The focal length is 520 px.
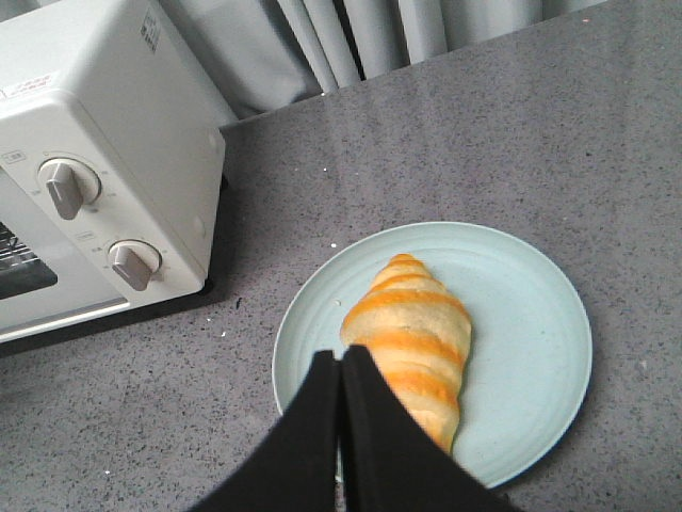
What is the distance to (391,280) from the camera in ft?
1.16

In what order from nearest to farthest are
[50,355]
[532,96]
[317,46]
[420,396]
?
1. [420,396]
2. [50,355]
3. [532,96]
4. [317,46]

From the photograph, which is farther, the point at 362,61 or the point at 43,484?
the point at 362,61

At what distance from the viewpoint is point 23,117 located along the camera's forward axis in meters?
0.31

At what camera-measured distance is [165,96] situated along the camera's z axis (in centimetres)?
43.3

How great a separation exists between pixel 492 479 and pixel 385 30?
503 mm

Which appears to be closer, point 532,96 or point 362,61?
point 532,96

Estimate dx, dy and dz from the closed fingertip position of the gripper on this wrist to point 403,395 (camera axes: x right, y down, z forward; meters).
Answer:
(0.033, 0.054, 0.182)

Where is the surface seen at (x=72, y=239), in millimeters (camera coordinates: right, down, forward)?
(-191, -4, 369)

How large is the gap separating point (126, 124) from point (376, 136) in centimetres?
26.7

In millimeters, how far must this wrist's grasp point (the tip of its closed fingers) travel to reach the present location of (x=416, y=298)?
215

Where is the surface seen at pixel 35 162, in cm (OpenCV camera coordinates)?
(-19.1, -5.1, 32.5)

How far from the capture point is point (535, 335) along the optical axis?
335 millimetres

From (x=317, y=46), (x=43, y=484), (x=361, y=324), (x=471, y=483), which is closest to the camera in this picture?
(x=471, y=483)

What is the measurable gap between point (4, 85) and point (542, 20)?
1.823 feet

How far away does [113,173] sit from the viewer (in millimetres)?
333

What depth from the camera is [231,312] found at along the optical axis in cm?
43.1

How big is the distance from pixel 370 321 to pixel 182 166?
213 millimetres

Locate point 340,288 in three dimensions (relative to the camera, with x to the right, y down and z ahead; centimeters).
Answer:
(-0.4, 3.4, 40.0)

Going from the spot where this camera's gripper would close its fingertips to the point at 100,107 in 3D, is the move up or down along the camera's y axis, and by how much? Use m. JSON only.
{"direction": "up", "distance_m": 0.119}

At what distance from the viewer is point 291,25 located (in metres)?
0.60

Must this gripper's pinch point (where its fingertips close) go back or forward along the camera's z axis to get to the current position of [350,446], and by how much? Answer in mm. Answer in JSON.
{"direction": "back", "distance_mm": 32}

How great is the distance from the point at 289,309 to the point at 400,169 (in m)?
0.20

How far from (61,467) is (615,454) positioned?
1.179ft

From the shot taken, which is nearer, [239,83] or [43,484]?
[43,484]

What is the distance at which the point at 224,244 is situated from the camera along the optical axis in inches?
19.43

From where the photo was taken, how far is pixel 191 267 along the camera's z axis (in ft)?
1.30
